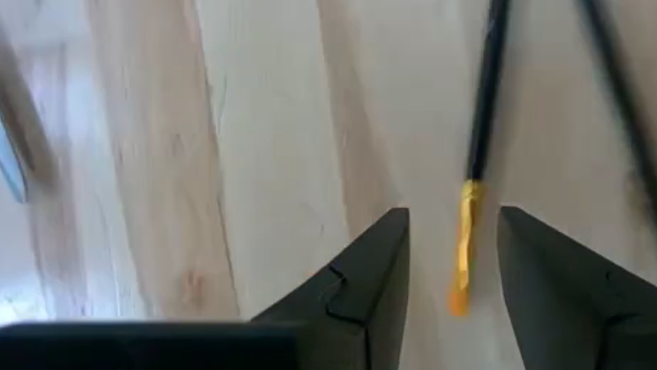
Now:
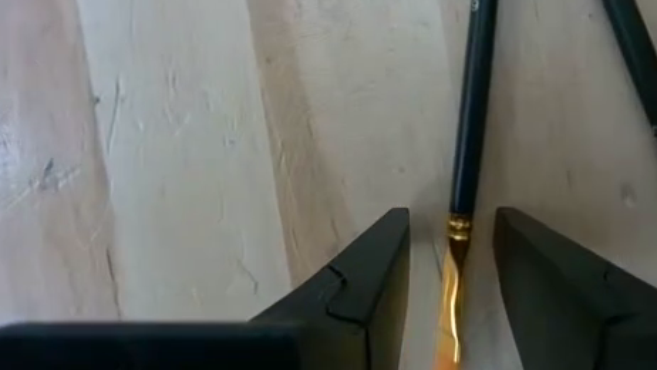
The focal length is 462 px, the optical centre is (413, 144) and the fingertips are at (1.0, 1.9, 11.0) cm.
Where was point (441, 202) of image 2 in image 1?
[459, 170]
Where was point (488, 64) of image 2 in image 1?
[497, 75]
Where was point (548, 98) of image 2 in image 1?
[543, 96]
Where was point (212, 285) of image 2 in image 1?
[292, 226]
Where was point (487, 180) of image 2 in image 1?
[493, 155]
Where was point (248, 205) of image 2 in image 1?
[317, 170]
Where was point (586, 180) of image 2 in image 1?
[569, 161]
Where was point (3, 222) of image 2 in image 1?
[147, 176]
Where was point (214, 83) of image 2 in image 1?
[294, 78]
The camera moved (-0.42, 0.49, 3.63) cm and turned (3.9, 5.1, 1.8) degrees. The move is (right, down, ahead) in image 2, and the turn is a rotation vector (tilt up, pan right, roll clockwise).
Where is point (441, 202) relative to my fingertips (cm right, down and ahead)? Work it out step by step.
Same point in image 1: (459, 170)
Lens distortion: small
With the camera's turn undone = (459, 170) rotated by (-3.9, -5.1, -1.8) degrees = (419, 201)
Shift in x = 419 - 441 = -22 px
Pixels from centre = 419 - 413 = 6 px
Depth = (focal length * move right - pixels from centre * move ahead) / shift = (462 * (-0.42) - 6 * 3.63) / (-22) = (-194.04 - 21.78) / (-22) = -215.82 / (-22) = 9.8 cm
Right of the camera = (x - centre x) * depth / focal length = (441 - 413) * 9.8 / 462 = 0.6 cm
Down from the camera = (y - centre y) * depth / focal length = (202 - 144) * 9.8 / 462 = 1.2 cm
From the fingertips = (right, down, depth) - fingertips = (0.6, 1.2, 9.8) - (1.0, 1.9, 11.0) = (-0.4, -0.7, -1.2) cm
Between the fingers? maybe
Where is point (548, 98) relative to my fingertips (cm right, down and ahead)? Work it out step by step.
Same point in image 1: (543, 96)
Lens distortion: small
With the camera's turn undone = (543, 96) rotated by (-3.9, -5.1, -1.8) degrees = (498, 125)
Shift in x = 498 - 548 = -50 px
Pixels from centre = 498 - 413 = 85 px
Depth = (focal length * move right - pixels from centre * move ahead) / shift = (462 * (-0.42) - 85 * 3.63) / (-50) = (-194.04 - 308.55) / (-50) = -502.59 / (-50) = 10.1 cm
Right of the camera = (x - centre x) * depth / focal length = (548 - 413) * 10.1 / 462 = 3.0 cm
Down from the camera = (y - centre y) * depth / focal length = (98 - 144) * 10.1 / 462 = -1.0 cm
From the fingertips = (right, down, depth) - fingertips = (3.0, -1.0, 10.1) - (1.0, 1.9, 11.0) = (2.0, -2.9, -0.9) cm
Between the fingers? no
